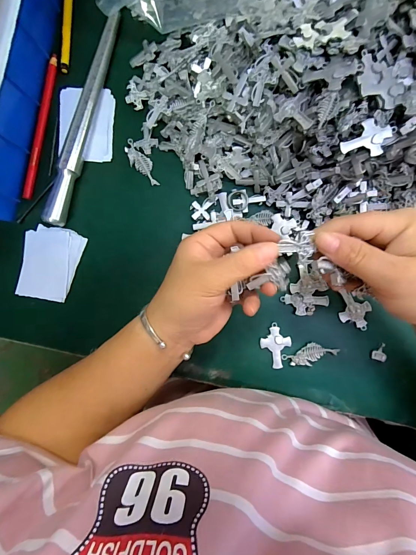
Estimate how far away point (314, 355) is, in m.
0.30
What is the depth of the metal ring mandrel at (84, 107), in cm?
32.4
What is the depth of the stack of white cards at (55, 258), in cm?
33.1
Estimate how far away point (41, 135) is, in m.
0.33
